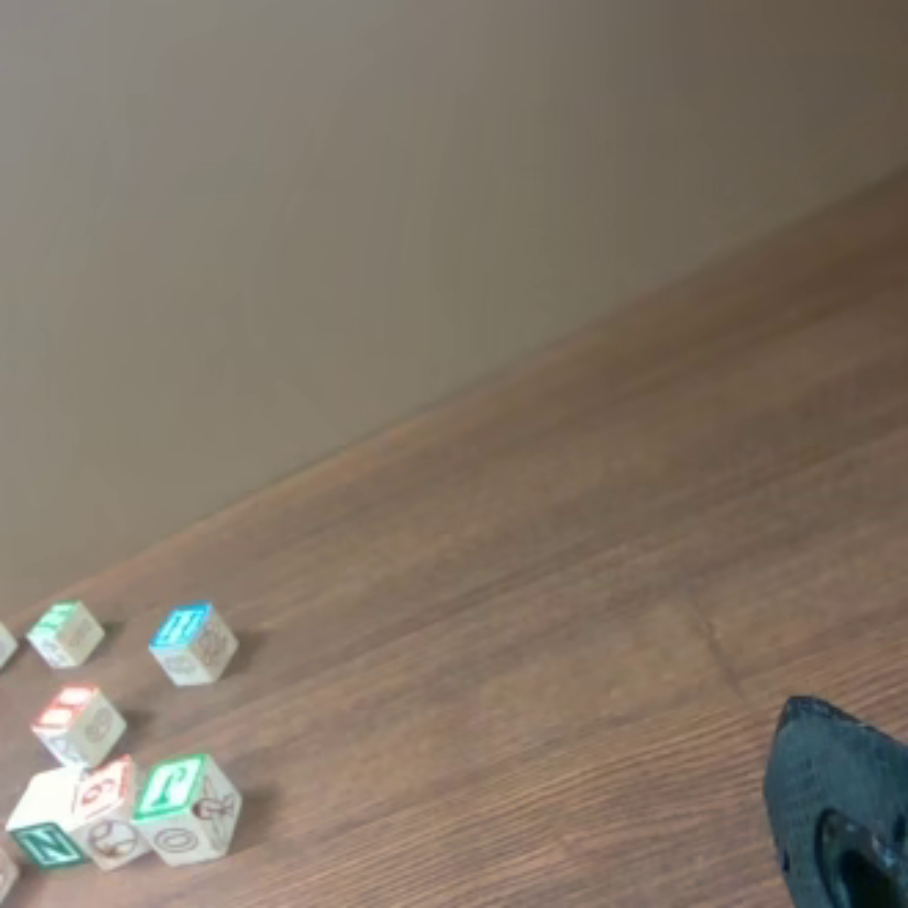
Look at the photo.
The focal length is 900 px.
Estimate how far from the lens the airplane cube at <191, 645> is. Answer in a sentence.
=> The camera sees the airplane cube at <191, 645> at a depth of 46.6 cm.
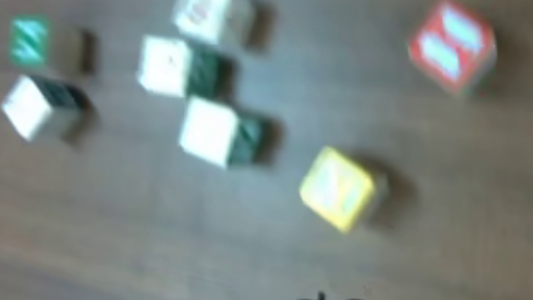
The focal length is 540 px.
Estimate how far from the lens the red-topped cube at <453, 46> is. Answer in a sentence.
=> The camera sees the red-topped cube at <453, 46> at a depth of 25.1 cm.
